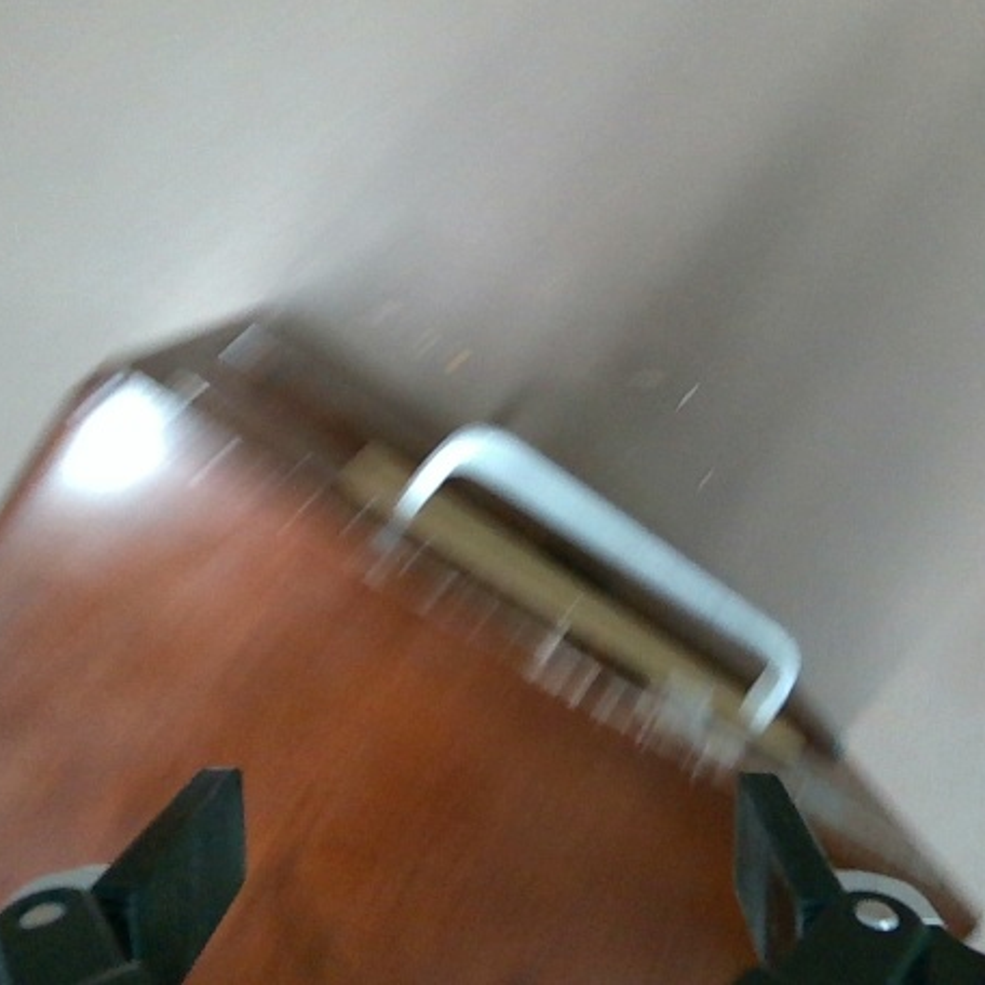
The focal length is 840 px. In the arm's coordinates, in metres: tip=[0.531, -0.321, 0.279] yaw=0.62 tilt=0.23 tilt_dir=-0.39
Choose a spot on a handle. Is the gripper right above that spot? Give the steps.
Handle: at (482, 454)
Going straight down, the gripper lands at: (472, 617)
Gap right in the image ~ 0.007 m
Gap up in the image ~ 0.033 m
Image right, in the arm's axes = (cos(yaw), sin(yaw)) = (cos(0.62), sin(0.62)) = (0.814, 0.581)
Image up, in the arm's axes = (-sin(yaw), cos(yaw)) = (-0.581, 0.814)
Move = gap right * image right + gap up * image up = 0.007 * (0.814, 0.581) + 0.033 * (-0.581, 0.814) = (-0.013, 0.031) m
New position = tip + move = (0.531, -0.321) + (-0.013, 0.031) = (0.518, -0.290) m
Length of the move = sqrt((-0.013)**2 + 0.031**2) = 0.034 m
Lined up (within 0.02 m)? 0.034 >= 0.02, so no
